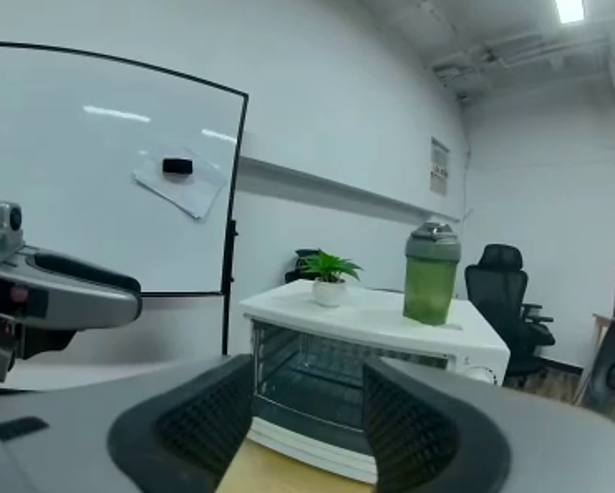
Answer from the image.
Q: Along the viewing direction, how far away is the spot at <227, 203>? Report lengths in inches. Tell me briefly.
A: 40.2 inches from the camera.
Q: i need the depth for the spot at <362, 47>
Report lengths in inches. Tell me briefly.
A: Approximately 63.3 inches.
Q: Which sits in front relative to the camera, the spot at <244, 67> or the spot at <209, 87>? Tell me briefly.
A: The spot at <209, 87>, by the look of it.
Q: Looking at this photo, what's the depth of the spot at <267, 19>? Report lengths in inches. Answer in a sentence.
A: I'd say 45.1 inches.
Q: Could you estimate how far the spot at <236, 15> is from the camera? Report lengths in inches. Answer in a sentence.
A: That's 40.9 inches.
